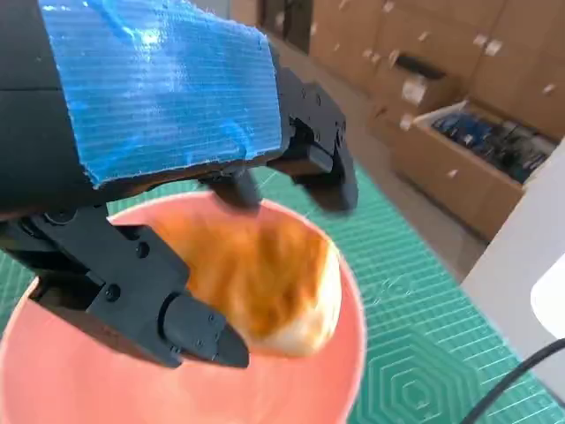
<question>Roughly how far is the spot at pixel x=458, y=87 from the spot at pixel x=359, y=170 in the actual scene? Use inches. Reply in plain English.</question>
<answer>The distance of the spot at pixel x=458, y=87 from the spot at pixel x=359, y=170 is about 50.6 in.</answer>
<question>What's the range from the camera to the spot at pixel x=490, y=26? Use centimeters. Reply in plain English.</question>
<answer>Looking through the camera, the spot at pixel x=490, y=26 is about 127.6 cm away.</answer>
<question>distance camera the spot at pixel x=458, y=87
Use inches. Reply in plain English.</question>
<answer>In this image, the depth of the spot at pixel x=458, y=87 is roughly 57.6 in.</answer>
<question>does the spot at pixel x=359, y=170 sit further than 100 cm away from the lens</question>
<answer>no</answer>
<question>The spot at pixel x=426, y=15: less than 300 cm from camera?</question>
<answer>yes</answer>
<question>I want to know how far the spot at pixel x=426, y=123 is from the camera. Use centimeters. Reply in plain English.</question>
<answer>The distance between the lens and the spot at pixel x=426, y=123 is 138.1 cm.</answer>
